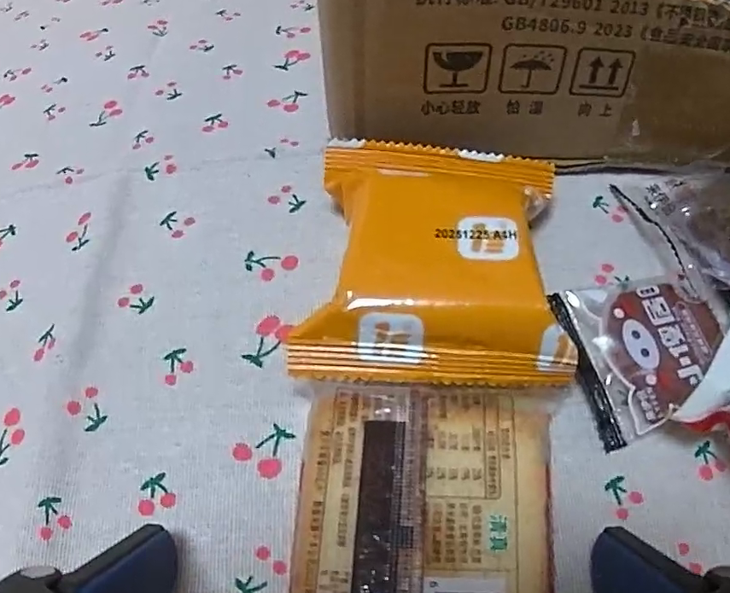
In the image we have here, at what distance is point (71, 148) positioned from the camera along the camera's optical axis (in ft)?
0.793

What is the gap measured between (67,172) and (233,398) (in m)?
0.130

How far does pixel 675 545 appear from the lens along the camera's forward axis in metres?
0.140

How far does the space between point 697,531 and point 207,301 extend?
0.510ft

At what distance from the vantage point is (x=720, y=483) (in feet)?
0.492

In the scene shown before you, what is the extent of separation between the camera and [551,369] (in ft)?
0.503

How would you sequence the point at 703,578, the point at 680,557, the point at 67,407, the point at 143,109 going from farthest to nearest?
the point at 143,109
the point at 67,407
the point at 680,557
the point at 703,578

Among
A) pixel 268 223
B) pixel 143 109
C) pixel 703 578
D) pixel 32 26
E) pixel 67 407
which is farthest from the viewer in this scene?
pixel 32 26

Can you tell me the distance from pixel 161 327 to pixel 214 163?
7.4 centimetres

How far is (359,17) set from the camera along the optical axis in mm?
169

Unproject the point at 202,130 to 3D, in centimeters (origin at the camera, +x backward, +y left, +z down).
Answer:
(-24.2, 6.4, -6.7)

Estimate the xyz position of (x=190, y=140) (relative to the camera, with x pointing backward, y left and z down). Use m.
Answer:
(-0.239, 0.068, -0.062)

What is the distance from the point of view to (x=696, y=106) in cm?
19.6

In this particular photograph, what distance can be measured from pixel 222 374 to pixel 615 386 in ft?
0.360

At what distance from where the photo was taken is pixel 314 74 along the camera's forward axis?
0.867 feet

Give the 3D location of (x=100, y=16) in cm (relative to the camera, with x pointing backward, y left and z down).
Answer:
(-31.9, 15.1, -16.5)

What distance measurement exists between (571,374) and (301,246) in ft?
0.309

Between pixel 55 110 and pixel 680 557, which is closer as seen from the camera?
pixel 680 557

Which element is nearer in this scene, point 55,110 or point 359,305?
point 359,305

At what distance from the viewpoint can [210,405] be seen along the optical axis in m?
0.169

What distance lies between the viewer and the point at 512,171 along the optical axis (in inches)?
7.75

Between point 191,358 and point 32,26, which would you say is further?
point 32,26

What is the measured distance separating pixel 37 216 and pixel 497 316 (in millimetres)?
174
